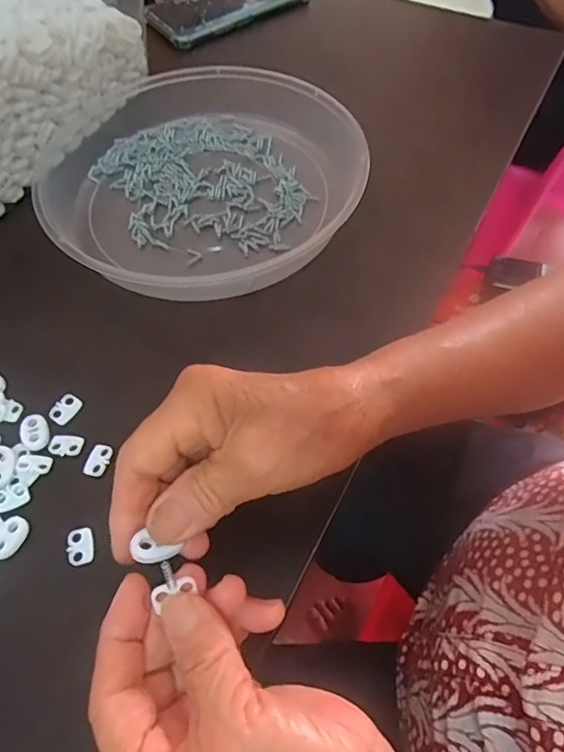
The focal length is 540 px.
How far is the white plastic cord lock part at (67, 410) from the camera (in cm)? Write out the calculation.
Edges: (76, 397), (54, 422)
Real span ≈ 2.1 cm
Span in the image = sqrt((76 - 54)^2 + (422 - 397)^2) = 33 px
Depth = focal length * real span / span in the image = 540 * 2.1 / 33 = 34.4 cm
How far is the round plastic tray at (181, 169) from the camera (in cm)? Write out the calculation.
Edges: (31, 189), (364, 189)
Real span ≈ 25.5 cm
Span in the image = 364 - 31 = 333 px
Depth = focal length * real span / span in the image = 540 * 25.5 / 333 = 41.4 cm
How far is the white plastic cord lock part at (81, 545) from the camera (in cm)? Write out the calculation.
Edges: (80, 527), (80, 567)
Real span ≈ 2.1 cm
Span in the image = 567 - 527 = 40 px
Depth = focal length * real span / span in the image = 540 * 2.1 / 40 = 28.4 cm
